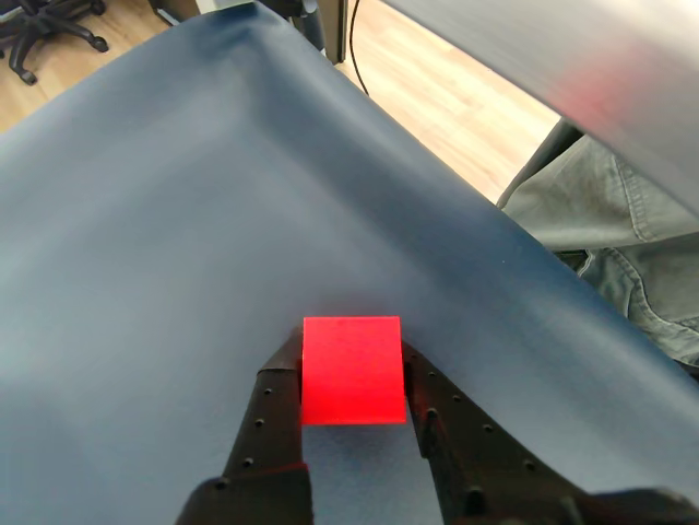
More than 10 cm between the camera and pixel [176, 47]? Write 1 for yes and 0 for no. 1
What is the distance between the camera and pixel [411, 270]? Looks like 14.0 cm.
Which of the two, pixel [196, 140] or pixel [189, 312], is further from the camera? Pixel [196, 140], by depth.
Along the viewing direction, how far away is pixel [40, 438]? Close to 12.1 cm.
Quick sanity check: pixel [189, 146] more than 9 cm out from the camera? Write 1 for yes and 0 for no. 1
